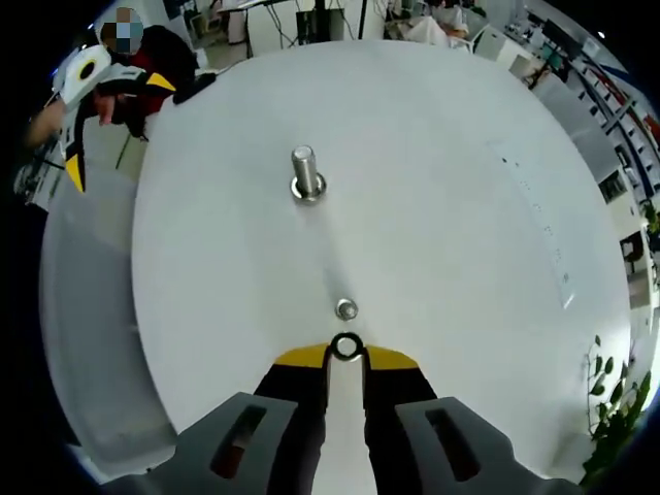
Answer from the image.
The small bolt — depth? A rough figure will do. Approx. 20 centimetres
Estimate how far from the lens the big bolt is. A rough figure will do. Approx. 18 centimetres
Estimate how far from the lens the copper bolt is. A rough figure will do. This image doesn't seem to have a copper bolt in it.
